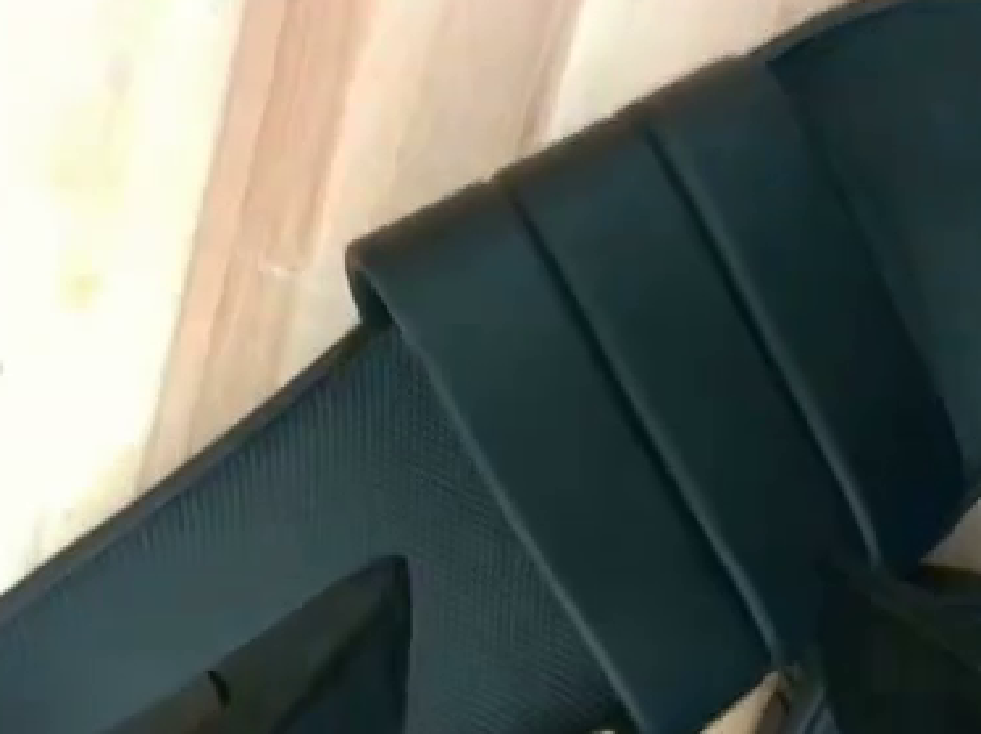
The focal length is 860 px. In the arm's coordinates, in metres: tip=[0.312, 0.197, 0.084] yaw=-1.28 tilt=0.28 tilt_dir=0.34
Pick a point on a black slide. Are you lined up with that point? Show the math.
Black slide: at (608, 503)
Spot straight below the gripper: (620, 547)
Error right in the picture ~ -0.002 m
Error up in the picture ~ 0.007 m
Picture right, in the arm's axes = (cos(yaw), sin(yaw)) = (cos(-1.28), sin(-1.28)) = (0.287, -0.958)
Picture up, in the arm's axes = (-sin(yaw), cos(yaw)) = (0.958, 0.287)
Move = error right * picture right + error up * picture up = -0.002 * (0.287, -0.958) + 0.007 * (0.958, 0.287) = (0.006, 0.004) m
New position = tip + move = (0.312, 0.197) + (0.006, 0.004) = (0.318, 0.201) m
Length of the move = sqrt(0.006**2 + 0.004**2) = 0.007 m
Lined up (within 0.02 m)? 0.007 < 0.02, so yes
